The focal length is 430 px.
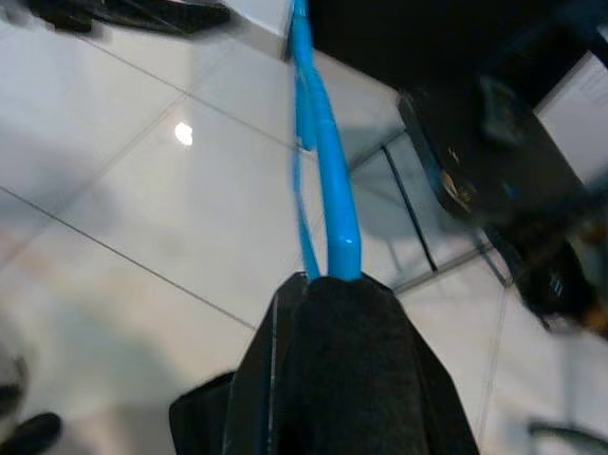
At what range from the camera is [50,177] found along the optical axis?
101.2 cm

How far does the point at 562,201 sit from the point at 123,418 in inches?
38.00

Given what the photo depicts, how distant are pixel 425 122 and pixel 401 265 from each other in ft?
1.32

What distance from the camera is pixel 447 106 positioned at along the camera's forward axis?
0.92 meters

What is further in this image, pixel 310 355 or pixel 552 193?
pixel 552 193

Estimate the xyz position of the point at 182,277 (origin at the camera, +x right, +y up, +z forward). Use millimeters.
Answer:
(-282, -115, 984)

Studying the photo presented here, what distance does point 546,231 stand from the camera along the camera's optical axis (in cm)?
104.7

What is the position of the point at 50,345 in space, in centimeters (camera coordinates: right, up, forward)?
(-50.4, -23.5, 83.3)

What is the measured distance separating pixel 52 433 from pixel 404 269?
850mm

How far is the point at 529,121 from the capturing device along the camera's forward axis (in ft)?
3.13

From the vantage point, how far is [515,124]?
900 millimetres

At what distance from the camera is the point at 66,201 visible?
0.99m

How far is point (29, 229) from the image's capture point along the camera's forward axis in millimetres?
930

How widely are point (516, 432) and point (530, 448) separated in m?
0.04

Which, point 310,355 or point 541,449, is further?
point 541,449

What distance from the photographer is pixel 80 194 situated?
1.01 m

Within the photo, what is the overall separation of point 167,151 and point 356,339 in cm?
117.6

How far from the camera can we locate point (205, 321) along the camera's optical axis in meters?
0.95

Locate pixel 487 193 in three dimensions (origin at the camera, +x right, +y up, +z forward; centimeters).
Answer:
(35.0, 6.5, 82.4)

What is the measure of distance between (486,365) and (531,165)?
1.594 feet
